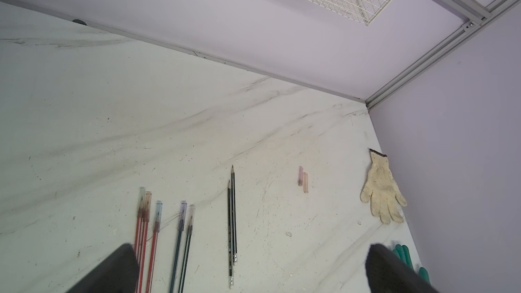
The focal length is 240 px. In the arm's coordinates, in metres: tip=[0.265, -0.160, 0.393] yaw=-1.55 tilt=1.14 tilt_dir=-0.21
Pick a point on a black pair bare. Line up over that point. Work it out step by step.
Black pair bare: at (233, 218)
Spot straight below the gripper: (152, 290)
Error right in the picture ≈ 0.128 m
Error up in the picture ≈ 0.115 m
Picture right, in the arm's axes = (cos(yaw), sin(yaw)) = (cos(-1.55), sin(-1.55)) = (0.021, -1.000)
Picture up, in the arm's axes = (-sin(yaw), cos(yaw)) = (1.000, 0.021)
Move = error right * picture right + error up * picture up = 0.128 * (0.021, -1.000) + 0.115 * (1.000, 0.021) = (0.118, -0.126) m
New position = tip + move = (0.265, -0.160) + (0.118, -0.126) = (0.383, -0.286) m
Length of the move = sqrt(0.118^2 + (-0.126)^2) = 0.173 m
Lined up before moving (within 0.02 m)? 0.173 >= 0.02, so no
